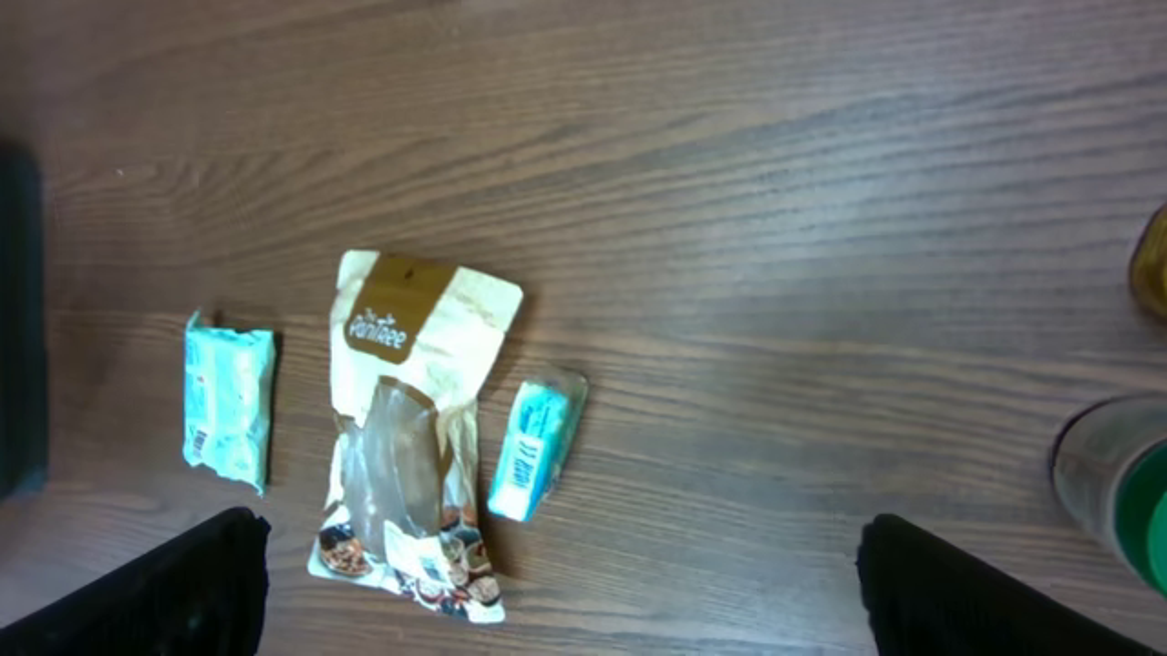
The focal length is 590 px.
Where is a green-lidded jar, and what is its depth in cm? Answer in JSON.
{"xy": [1122, 492], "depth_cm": 20.5}
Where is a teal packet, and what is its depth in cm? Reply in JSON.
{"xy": [230, 398], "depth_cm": 42.9}
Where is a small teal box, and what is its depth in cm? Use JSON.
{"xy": [535, 447], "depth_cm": 30.7}
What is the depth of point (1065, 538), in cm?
26.5
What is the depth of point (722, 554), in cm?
32.5
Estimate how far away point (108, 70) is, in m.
0.491
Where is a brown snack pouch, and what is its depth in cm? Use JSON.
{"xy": [411, 429], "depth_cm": 33.9}
